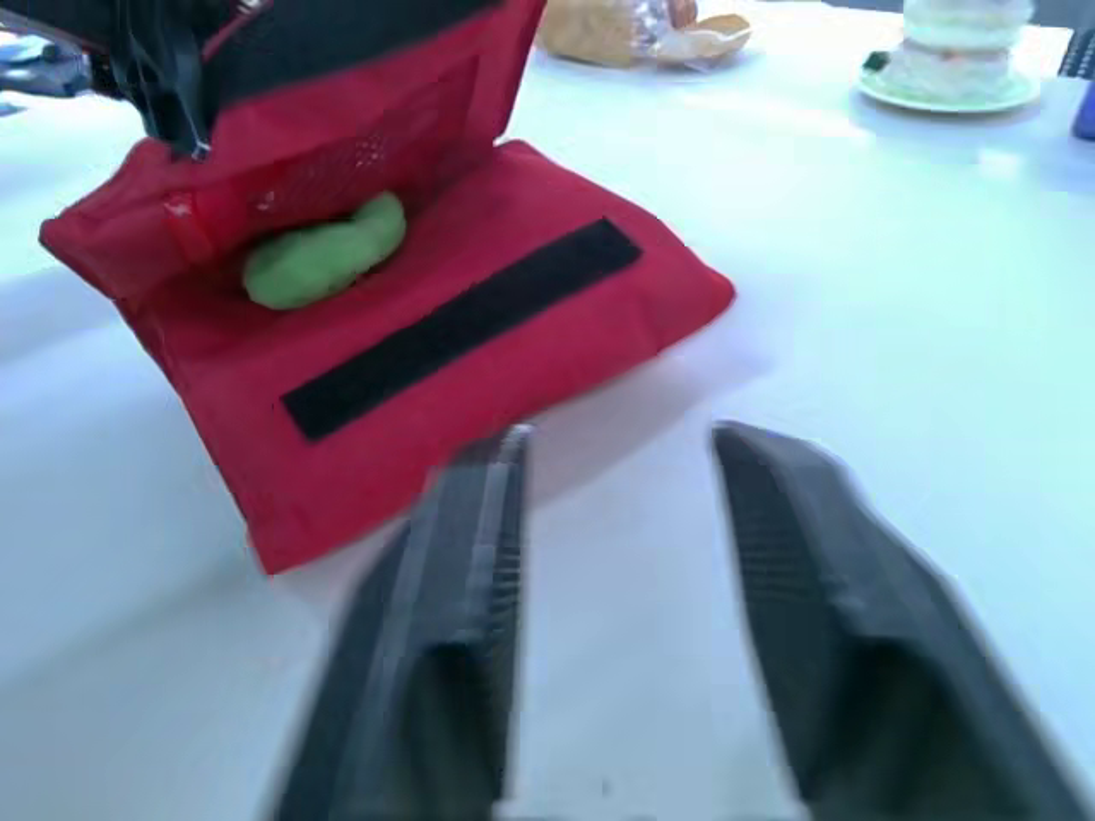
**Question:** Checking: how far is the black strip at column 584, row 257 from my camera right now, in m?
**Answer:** 0.233 m

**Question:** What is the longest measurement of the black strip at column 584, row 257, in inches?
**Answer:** 5.0 in

